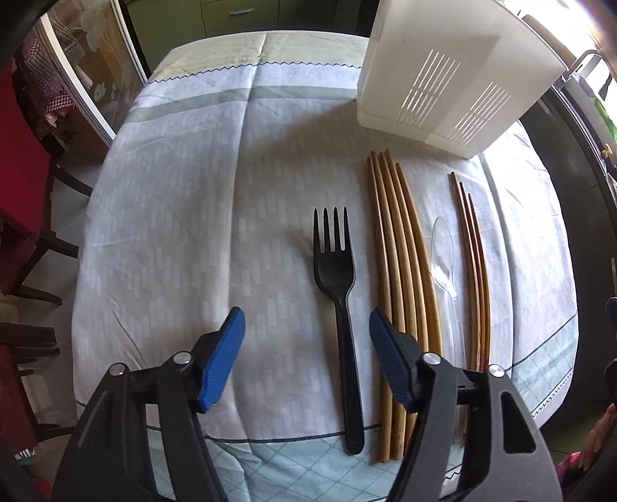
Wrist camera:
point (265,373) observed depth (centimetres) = 13.1
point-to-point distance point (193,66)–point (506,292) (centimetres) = 42.3
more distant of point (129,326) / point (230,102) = point (230,102)
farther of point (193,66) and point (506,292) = point (193,66)
